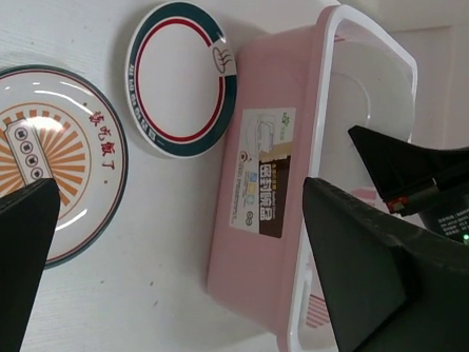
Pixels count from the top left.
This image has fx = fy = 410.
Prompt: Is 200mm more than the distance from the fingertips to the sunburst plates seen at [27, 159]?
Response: no

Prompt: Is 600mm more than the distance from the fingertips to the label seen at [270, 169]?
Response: yes

